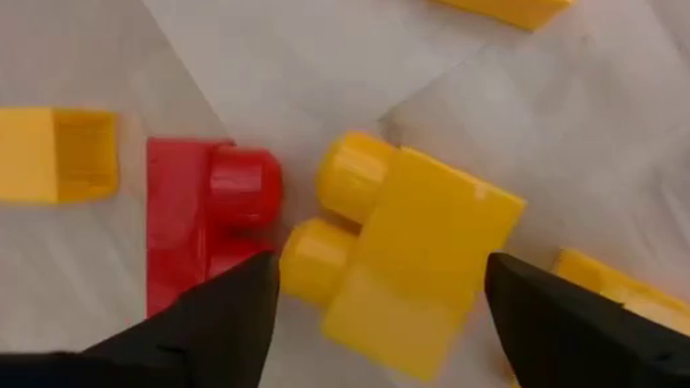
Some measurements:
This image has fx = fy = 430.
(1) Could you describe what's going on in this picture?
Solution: Several yellow toy blocks and a red one lie scattered on a pale, greyish surface. The dark fingers of a gripper reach in from the bottom, on either side of a yellow block with two rounded studs.
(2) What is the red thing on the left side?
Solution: A toy building block
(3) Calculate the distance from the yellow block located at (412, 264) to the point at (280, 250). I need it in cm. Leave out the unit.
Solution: 5.7
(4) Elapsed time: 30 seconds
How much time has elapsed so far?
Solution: 30 seconds have elapsed.
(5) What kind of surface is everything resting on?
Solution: A pale, greyish surface with faint lines
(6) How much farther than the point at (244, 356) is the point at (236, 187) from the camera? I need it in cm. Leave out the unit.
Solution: 5.5
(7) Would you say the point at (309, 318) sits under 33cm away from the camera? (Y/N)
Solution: Y
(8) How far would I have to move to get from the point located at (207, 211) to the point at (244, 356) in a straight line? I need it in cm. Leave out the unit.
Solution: 6.6
